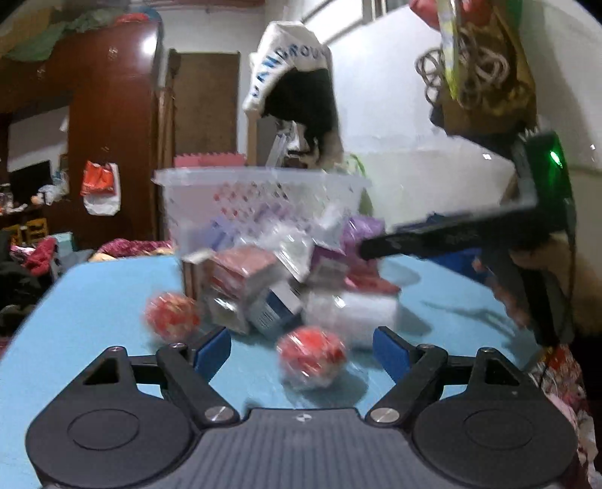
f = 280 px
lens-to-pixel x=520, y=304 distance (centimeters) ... 18.6
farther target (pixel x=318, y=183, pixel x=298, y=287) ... pixel x=318, y=183
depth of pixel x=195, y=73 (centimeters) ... 231.3
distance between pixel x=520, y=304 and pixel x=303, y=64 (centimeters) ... 155.9
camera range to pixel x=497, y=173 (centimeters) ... 61.9
